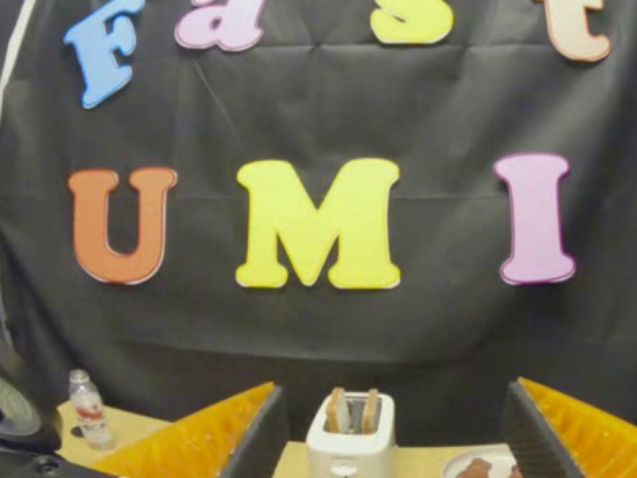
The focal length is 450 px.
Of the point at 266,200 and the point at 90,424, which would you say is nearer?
the point at 90,424

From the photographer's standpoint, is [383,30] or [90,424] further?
[383,30]

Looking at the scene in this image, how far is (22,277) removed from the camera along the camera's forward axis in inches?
37.40

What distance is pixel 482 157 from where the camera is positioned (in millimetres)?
852

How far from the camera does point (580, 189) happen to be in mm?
794

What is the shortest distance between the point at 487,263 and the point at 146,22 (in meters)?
1.055

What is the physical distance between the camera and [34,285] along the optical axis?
939 mm

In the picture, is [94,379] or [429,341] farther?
[94,379]

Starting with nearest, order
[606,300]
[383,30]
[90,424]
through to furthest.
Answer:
[90,424] < [606,300] < [383,30]

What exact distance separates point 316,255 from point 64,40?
3.121ft

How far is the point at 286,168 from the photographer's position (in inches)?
36.36

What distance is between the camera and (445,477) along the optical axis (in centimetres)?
61.4

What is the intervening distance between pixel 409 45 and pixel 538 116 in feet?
1.133

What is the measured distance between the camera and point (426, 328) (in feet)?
2.803

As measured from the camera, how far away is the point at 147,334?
3.125 feet

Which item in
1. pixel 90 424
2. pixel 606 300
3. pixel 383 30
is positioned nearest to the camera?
pixel 90 424

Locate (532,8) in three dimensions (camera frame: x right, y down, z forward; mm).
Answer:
(506, -646, 837)

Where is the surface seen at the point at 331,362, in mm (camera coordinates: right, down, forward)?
(21, 296, 888)

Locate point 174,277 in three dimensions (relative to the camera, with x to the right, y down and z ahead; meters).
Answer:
(-0.327, 0.099, 0.948)

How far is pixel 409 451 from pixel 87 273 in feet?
2.767

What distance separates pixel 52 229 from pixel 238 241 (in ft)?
1.653

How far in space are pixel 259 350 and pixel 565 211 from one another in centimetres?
73.5

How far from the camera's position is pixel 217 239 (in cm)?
93.7
